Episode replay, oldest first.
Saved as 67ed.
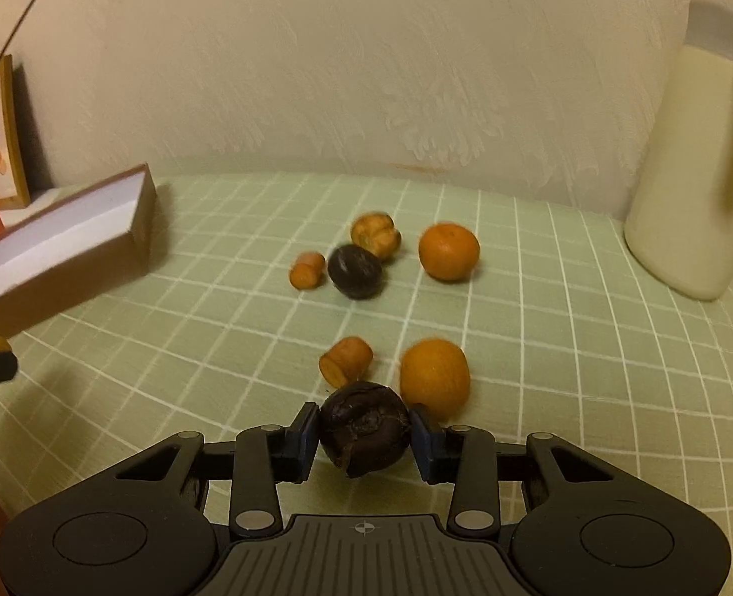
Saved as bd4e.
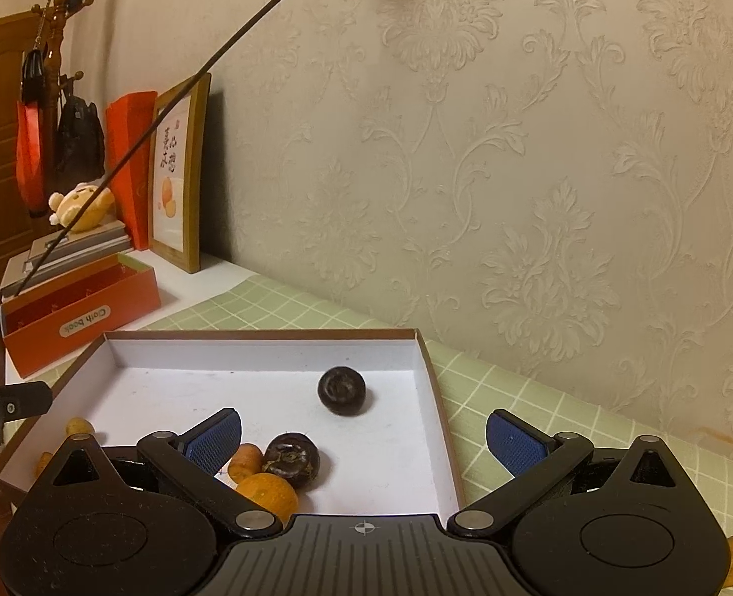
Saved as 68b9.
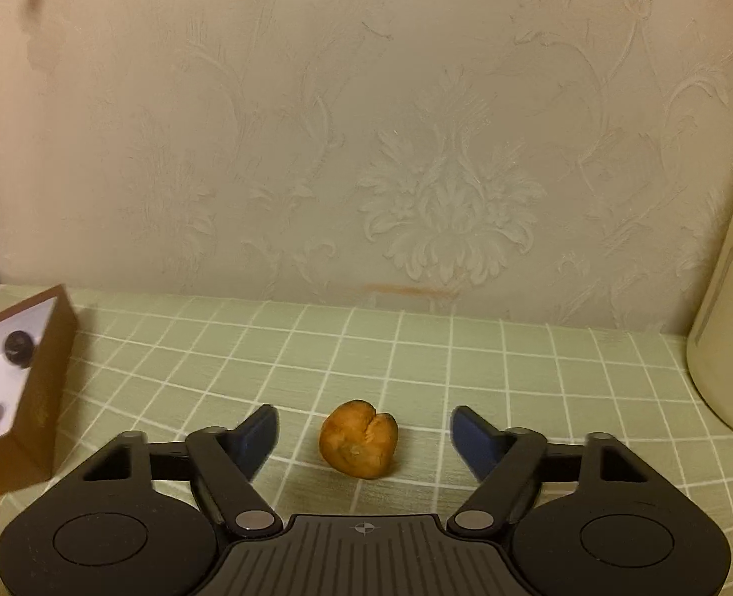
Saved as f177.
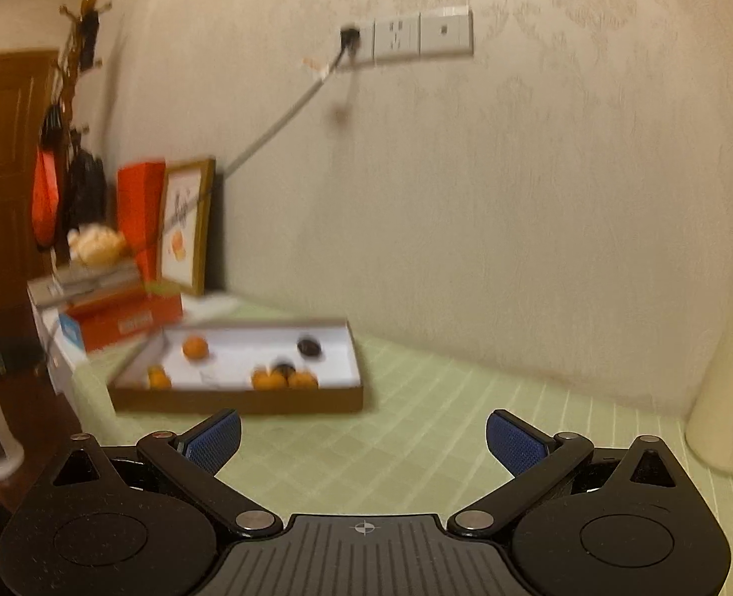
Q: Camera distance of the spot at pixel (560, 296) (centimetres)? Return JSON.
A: {"value_cm": 50.7}
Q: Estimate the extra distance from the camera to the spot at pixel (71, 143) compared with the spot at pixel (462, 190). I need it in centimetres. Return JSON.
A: {"value_cm": 54.5}
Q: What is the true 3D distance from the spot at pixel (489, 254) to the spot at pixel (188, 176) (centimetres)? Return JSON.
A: {"value_cm": 75.5}
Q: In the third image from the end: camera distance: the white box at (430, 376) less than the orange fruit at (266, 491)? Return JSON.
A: {"value": false}
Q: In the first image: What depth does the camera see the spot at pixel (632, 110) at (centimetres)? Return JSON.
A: {"value_cm": 28.7}
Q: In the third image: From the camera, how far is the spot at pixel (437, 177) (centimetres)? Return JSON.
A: {"value_cm": 25.7}
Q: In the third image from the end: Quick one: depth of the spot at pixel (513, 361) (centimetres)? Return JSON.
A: {"value_cm": 36.6}
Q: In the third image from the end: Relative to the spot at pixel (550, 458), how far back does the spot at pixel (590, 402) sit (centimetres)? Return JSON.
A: {"value_cm": 24.1}
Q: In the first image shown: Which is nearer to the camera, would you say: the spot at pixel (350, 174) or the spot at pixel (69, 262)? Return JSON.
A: {"value": "spot at pixel (69, 262)"}
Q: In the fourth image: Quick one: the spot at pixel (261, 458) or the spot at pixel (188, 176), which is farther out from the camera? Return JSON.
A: {"value": "spot at pixel (188, 176)"}
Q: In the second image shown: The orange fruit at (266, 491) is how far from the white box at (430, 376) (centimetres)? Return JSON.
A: {"value_cm": 14.9}
